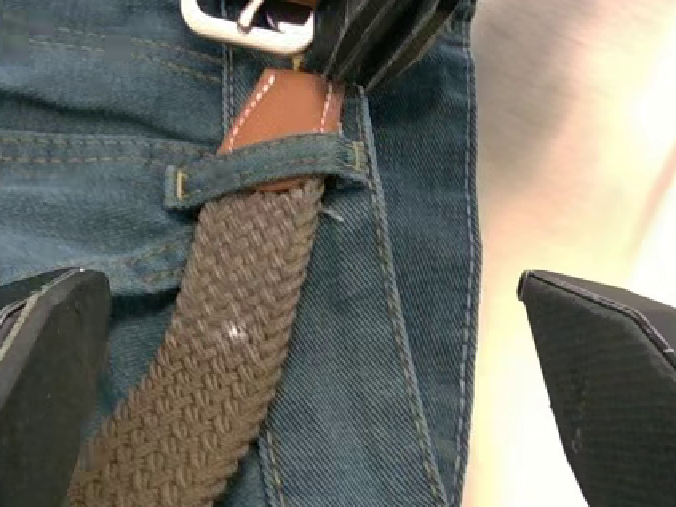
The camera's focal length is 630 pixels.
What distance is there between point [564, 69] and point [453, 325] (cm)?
I get 13 centimetres.
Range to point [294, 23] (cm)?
It's 17 centimetres away.
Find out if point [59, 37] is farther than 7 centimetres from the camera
Yes
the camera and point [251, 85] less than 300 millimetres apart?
Yes
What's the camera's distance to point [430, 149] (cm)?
Approximately 18 centimetres.
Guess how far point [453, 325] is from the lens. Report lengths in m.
Looks like 0.15 metres.
